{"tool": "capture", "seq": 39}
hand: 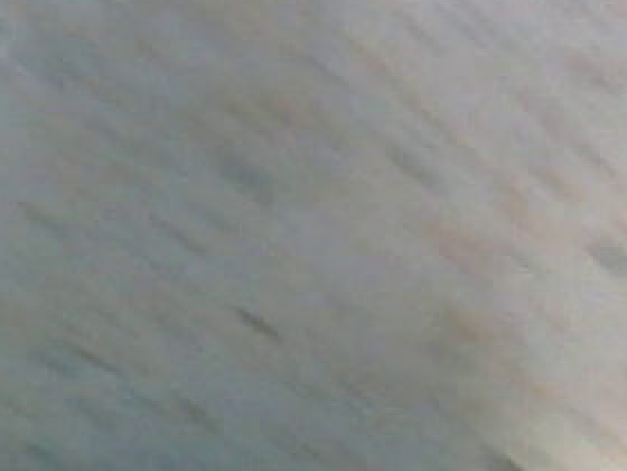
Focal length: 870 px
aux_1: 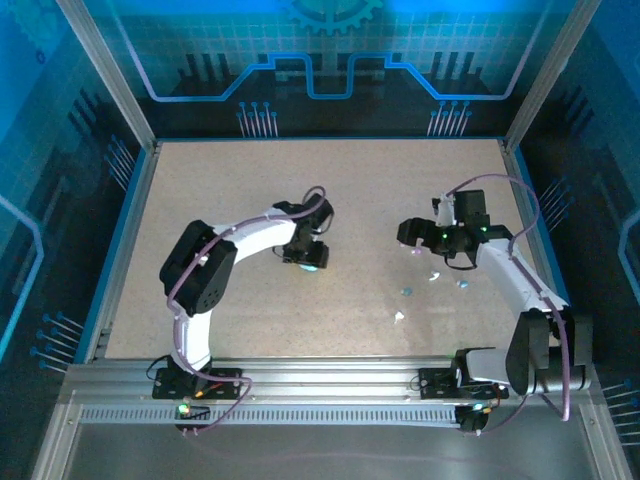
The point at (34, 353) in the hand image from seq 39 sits 9 cm from the camera.
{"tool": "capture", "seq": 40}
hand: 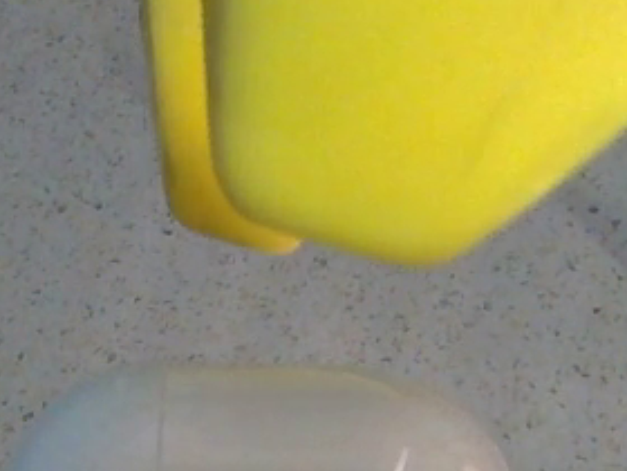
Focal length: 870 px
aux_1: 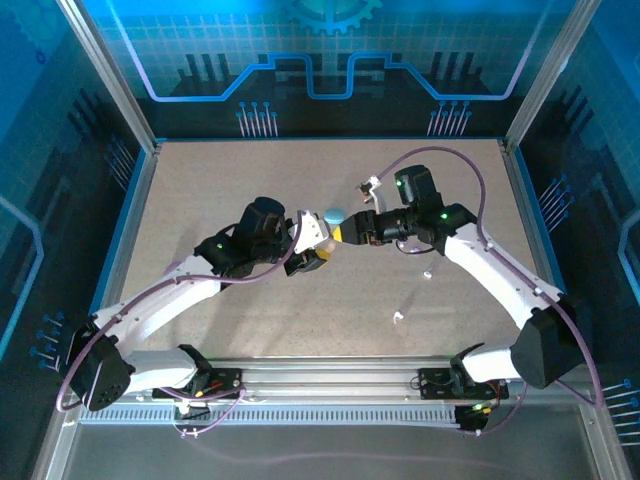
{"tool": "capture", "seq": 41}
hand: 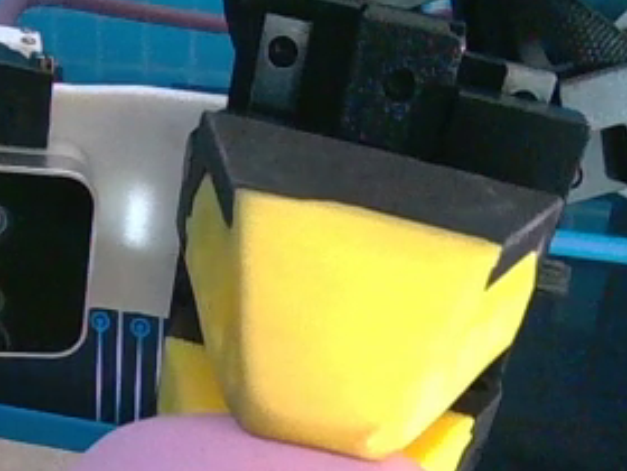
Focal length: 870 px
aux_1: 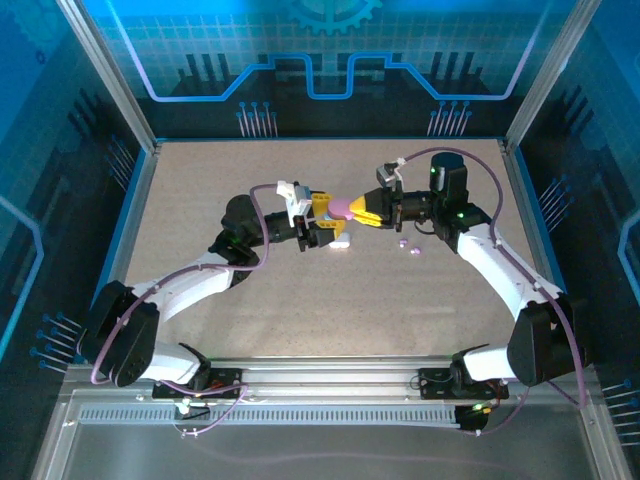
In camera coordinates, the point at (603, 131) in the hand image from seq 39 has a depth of 9 cm.
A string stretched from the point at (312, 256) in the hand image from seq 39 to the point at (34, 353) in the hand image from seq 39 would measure 3 cm.
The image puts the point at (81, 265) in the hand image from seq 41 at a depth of 18 cm.
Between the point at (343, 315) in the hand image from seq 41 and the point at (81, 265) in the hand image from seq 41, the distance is 9 cm.
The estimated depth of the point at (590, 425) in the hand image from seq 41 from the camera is 69 cm.
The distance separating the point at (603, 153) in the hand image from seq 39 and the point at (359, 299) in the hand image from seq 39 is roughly 3 cm.
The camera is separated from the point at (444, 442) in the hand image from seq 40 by 7 cm.
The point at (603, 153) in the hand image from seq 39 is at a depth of 9 cm.
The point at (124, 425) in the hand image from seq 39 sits 9 cm from the camera.
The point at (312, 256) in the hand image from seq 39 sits 9 cm from the camera.
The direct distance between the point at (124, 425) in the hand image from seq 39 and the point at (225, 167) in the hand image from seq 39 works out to 3 cm.
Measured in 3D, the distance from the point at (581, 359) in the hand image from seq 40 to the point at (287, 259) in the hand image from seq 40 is 12 cm.
